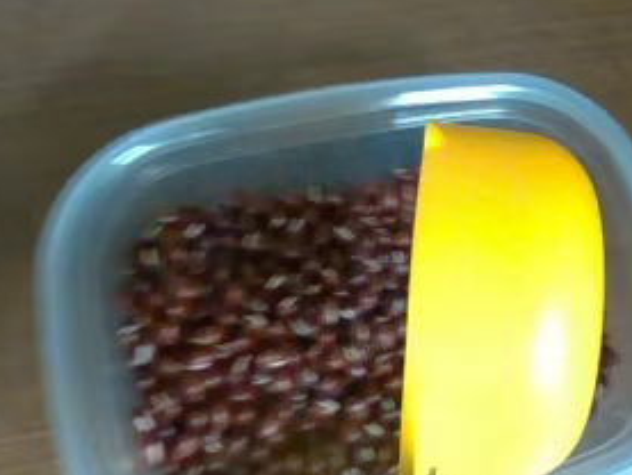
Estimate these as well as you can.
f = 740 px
<question>Give an estimate of the distance between the surface at x=366, y=35 and the surface at x=439, y=414. Use mm.</question>
<answer>About 224 millimetres</answer>
<question>Guess how far the surface at x=277, y=147 is from the lens. Use mm.</question>
<answer>About 204 millimetres</answer>
<question>distance from the surface at x=341, y=323 to the surface at x=452, y=55 in mm?</question>
<answer>About 139 millimetres</answer>
<question>Depth to the surface at x=366, y=35, please. Use mm.</question>
<answer>About 295 millimetres</answer>
